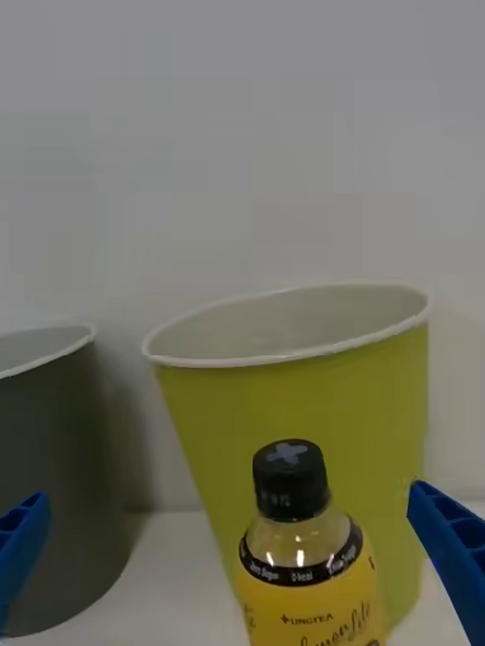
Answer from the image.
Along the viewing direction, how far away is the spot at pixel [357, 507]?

30.4 centimetres.

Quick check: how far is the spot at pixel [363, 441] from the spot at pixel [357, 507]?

4.6 centimetres.

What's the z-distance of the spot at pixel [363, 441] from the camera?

29.2 centimetres.

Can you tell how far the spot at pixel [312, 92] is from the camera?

40.3 centimetres.

